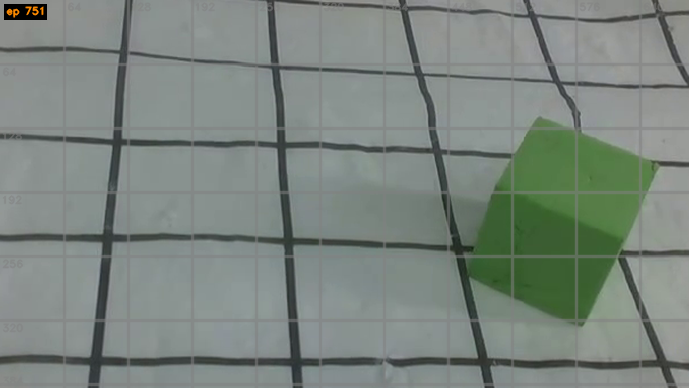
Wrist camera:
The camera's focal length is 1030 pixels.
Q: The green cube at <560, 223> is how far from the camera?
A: 257 mm
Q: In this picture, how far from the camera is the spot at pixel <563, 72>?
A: 360 mm
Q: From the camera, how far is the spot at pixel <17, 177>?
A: 286 mm
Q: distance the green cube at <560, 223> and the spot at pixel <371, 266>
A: 53 mm
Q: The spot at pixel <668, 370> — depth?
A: 267 mm
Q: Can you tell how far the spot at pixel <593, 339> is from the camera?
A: 271 mm
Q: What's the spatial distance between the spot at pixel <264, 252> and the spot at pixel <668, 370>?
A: 110 mm
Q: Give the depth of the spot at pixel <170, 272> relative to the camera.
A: 268 mm
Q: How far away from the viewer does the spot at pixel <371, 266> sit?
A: 279 mm
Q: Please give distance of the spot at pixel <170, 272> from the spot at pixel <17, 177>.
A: 55 mm
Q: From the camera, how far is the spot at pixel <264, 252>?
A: 278 mm
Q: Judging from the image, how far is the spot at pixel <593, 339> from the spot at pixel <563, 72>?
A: 120 mm
